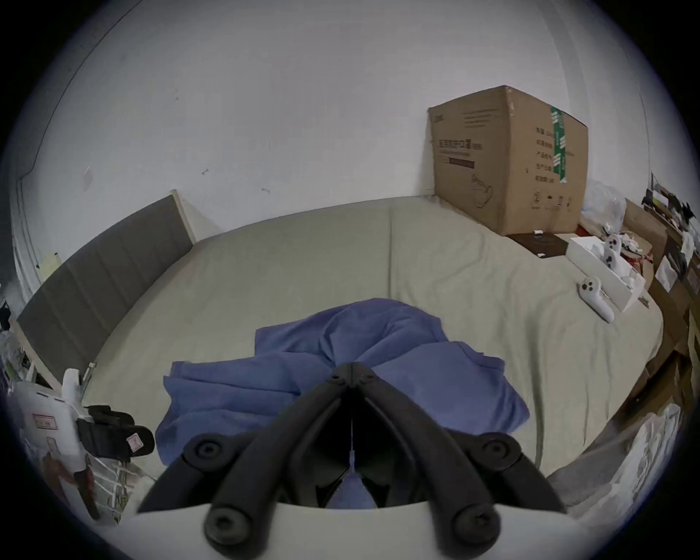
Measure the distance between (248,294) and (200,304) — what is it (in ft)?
0.53

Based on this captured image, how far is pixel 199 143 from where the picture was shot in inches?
30.70

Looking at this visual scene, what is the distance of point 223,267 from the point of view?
2.117 feet

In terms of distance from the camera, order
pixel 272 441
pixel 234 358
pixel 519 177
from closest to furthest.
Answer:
pixel 272 441 < pixel 234 358 < pixel 519 177

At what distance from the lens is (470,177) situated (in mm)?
662

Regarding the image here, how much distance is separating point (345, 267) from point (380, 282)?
0.11 metres

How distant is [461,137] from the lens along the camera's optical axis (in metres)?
0.63

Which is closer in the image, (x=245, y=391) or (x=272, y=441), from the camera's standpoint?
(x=272, y=441)

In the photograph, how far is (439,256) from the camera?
0.49 m

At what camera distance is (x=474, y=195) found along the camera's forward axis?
0.68 metres

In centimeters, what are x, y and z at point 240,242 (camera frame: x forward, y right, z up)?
(82.9, -48.6, 16.6)

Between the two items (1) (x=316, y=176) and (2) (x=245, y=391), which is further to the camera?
(1) (x=316, y=176)

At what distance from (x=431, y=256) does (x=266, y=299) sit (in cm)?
41.5

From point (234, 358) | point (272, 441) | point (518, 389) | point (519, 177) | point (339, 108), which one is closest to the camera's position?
point (272, 441)

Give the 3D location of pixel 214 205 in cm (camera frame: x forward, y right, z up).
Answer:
(99.9, -79.5, 44.0)

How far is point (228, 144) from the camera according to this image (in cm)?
82.1

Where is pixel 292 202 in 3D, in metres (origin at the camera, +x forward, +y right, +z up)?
(1.046, -0.309, 0.424)

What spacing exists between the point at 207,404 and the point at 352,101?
3.998ft

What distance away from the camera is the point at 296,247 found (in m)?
0.67

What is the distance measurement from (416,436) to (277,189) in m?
1.16

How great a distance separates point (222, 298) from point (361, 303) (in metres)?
0.38

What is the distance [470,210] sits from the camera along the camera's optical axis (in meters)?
0.73

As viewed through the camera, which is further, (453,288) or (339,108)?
(339,108)
